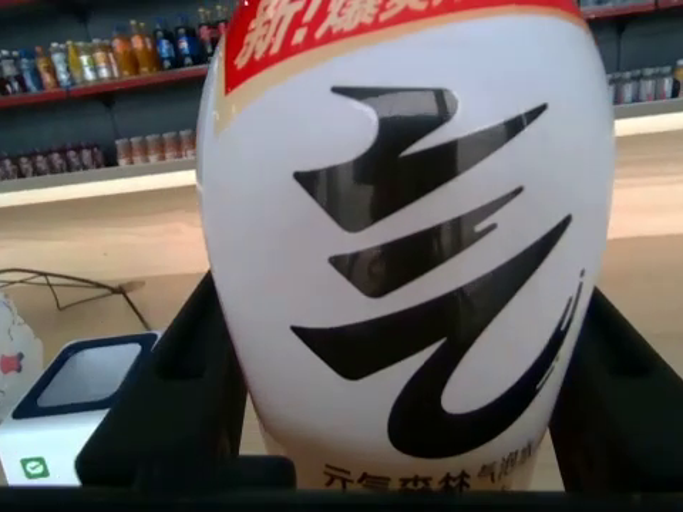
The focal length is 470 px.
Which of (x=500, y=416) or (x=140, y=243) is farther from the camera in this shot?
(x=140, y=243)

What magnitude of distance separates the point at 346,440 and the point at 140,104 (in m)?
2.262

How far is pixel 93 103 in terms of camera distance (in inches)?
80.30

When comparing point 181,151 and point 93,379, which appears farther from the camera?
point 181,151

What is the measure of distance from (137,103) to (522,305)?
2.276m

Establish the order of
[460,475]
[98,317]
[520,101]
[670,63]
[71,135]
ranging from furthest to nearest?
[71,135] → [670,63] → [98,317] → [460,475] → [520,101]

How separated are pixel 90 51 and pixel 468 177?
7.200 ft

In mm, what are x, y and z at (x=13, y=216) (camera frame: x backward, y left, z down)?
(-756, 522, -63)

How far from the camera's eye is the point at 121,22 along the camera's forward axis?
1.890 m

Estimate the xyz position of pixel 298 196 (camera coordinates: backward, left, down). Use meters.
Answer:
(-0.061, 0.006, -0.008)

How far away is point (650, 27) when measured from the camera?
66.60 inches

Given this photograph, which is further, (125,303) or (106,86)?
(106,86)

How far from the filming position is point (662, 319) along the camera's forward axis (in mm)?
432

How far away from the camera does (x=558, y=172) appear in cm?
6.1

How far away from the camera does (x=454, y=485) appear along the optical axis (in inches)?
3.14

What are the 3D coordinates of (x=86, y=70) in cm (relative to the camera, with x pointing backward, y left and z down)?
(-186.3, 100.6, -73.4)

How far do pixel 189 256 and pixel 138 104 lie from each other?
63.08 inches

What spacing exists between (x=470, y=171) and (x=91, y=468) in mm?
64

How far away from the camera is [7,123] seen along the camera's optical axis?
2047 mm

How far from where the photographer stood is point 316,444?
0.079 m

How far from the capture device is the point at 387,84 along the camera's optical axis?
5.6 centimetres

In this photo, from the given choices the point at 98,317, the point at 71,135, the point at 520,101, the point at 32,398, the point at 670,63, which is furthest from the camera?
the point at 71,135
